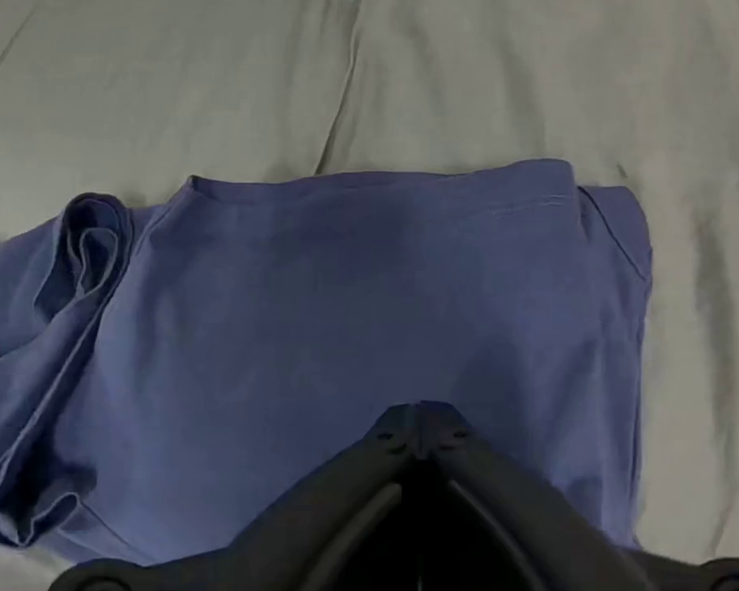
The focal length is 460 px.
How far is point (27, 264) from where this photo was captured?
0.782ft

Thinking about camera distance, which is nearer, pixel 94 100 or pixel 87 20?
pixel 94 100

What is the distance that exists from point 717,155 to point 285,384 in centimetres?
19.5

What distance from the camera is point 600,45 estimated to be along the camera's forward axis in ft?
0.585

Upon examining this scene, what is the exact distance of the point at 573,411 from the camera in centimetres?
12.6

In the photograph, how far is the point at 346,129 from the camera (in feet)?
0.664

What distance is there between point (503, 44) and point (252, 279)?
0.523 ft

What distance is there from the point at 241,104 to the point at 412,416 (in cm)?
19.8

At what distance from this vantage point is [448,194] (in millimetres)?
161

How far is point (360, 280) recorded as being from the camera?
0.160 metres

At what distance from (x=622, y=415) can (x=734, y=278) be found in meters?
0.071

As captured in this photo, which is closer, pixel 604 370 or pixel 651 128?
pixel 604 370

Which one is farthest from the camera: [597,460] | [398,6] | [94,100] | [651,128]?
[94,100]

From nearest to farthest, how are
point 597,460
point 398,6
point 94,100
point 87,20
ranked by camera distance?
point 597,460 < point 398,6 < point 94,100 < point 87,20

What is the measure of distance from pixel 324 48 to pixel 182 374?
6.98 inches

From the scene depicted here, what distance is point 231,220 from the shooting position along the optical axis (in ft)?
0.593

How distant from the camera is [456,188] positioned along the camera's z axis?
0.161m

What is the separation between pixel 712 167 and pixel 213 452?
22.4 centimetres

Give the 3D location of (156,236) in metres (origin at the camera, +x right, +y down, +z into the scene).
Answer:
(-0.090, -0.022, 0.181)

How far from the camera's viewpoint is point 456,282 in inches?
5.89

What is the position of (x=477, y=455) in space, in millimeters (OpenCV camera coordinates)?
(20, 31, 83)

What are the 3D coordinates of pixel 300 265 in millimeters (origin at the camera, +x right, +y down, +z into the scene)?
(-25, -11, 167)

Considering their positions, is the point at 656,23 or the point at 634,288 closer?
the point at 634,288
